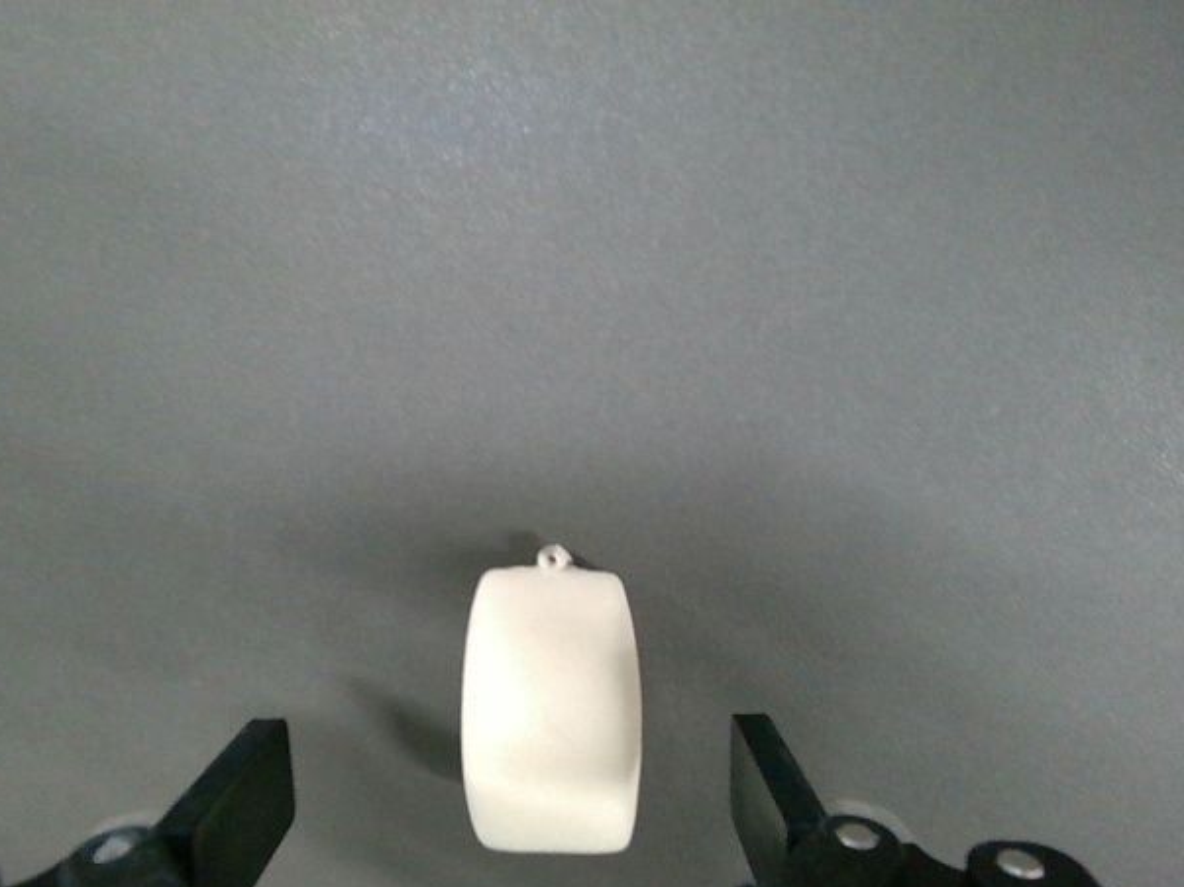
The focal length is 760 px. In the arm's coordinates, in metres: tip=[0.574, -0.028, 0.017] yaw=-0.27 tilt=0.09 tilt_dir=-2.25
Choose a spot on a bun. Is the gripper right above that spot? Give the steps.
Bun: at (548, 711)
Going straight down, the gripper lands at: (514, 766)
Offset right in the image ≈ 0.010 m
Offset up in the image ≈ 0.021 m
Image right, in the arm's axes = (cos(yaw), sin(yaw)) = (cos(-0.27), sin(-0.27)) = (0.964, -0.267)
Image up, in the arm's axes = (-sin(yaw), cos(yaw)) = (0.267, 0.964)
Move = offset right × image right + offset up × image up = 0.010 × (0.964, -0.267) + 0.021 × (0.267, 0.964) = (0.015, 0.018) m
Goal = tip + move = (0.574, -0.028) + (0.015, 0.018) = (0.589, -0.010) m
Distance to move = √(0.015² + 0.018²) = 0.023 m
Lined up (within 0.02 m)? 0.023 ≥ 0.02, so no
